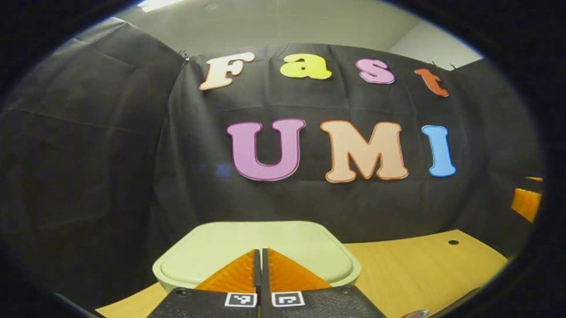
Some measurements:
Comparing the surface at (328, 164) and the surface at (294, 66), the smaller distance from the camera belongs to the surface at (328, 164).
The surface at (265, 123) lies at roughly 725 millimetres from the camera.
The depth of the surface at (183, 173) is 767 millimetres.
